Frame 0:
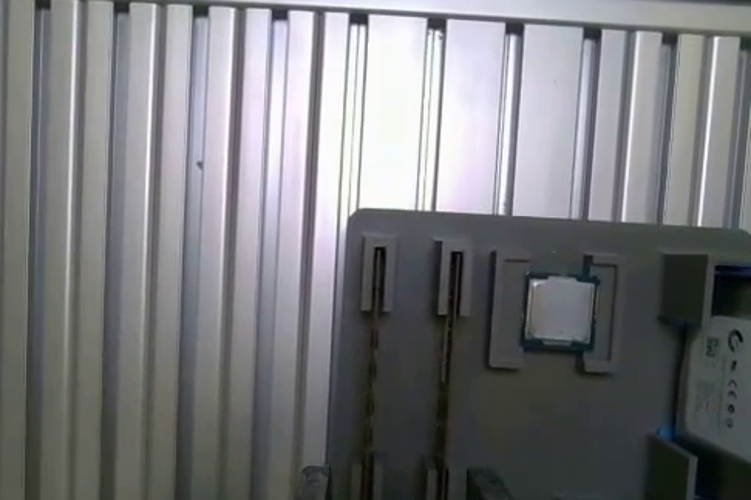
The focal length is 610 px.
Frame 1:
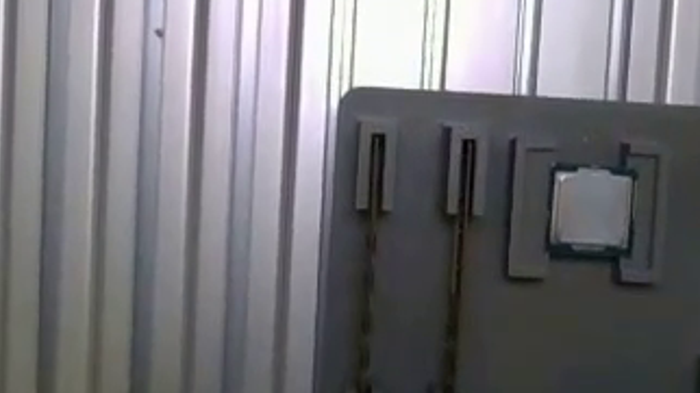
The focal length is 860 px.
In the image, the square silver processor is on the right.
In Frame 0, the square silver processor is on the right.
